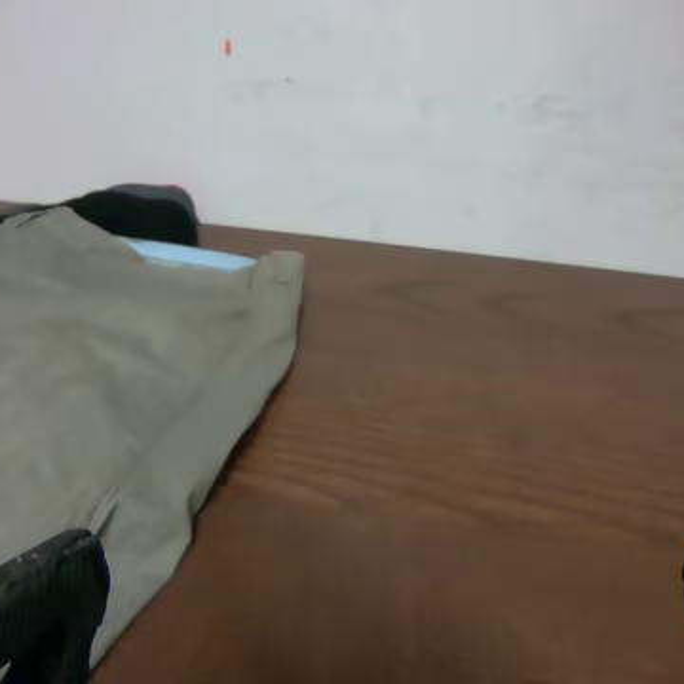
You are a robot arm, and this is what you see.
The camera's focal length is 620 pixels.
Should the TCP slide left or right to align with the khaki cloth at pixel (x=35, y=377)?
Left
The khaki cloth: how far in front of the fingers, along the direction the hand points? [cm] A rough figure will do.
20cm
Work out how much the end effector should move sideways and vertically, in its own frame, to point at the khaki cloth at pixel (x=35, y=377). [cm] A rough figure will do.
19cm to the left, then 8cm down
